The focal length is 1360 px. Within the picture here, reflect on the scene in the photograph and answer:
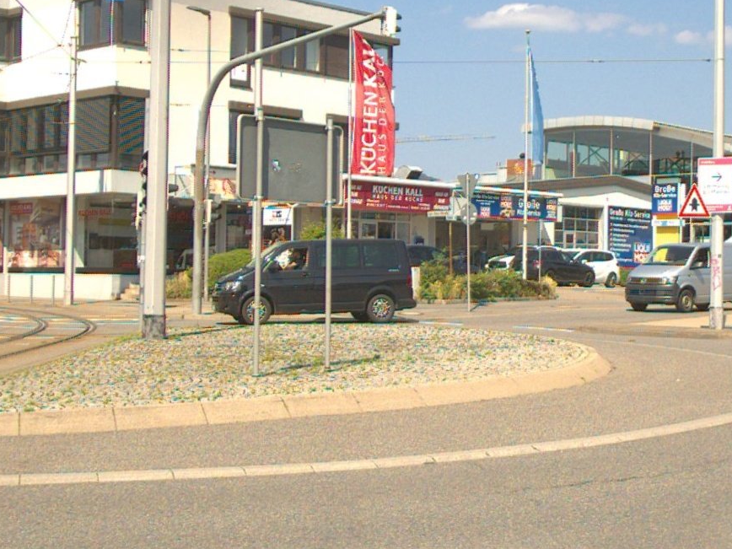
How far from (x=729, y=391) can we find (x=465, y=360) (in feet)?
10.8

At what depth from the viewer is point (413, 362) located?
53.3ft

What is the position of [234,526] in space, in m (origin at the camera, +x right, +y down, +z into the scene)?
(-0.72, 1.31, 7.53)

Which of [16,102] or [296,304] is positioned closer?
[296,304]

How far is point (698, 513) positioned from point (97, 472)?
3958 millimetres

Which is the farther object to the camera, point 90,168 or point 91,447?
point 90,168

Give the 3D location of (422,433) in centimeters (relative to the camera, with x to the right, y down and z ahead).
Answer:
(46, 123, 1116)

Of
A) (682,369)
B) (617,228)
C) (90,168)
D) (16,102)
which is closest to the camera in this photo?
(682,369)

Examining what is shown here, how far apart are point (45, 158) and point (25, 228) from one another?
9.74 ft

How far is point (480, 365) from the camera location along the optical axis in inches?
609

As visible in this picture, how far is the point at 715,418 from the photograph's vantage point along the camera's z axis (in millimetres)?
12270

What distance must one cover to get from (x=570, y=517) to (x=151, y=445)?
12.8 feet

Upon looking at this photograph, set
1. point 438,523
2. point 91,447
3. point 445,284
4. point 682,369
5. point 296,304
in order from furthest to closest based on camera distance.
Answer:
point 445,284 > point 296,304 > point 682,369 > point 91,447 > point 438,523

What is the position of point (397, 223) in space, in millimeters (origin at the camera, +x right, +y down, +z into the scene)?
(1325, -1998, 56585)

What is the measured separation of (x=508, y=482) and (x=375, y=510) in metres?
1.36

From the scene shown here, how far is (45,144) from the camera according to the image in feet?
180

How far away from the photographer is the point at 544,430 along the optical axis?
11.4 metres

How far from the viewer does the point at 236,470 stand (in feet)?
30.9

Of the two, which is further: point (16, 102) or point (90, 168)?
point (16, 102)

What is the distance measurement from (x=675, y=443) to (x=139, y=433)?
441 cm

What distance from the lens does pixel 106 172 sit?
47014mm

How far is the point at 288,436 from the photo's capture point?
36.0 ft

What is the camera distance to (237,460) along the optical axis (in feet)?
32.4
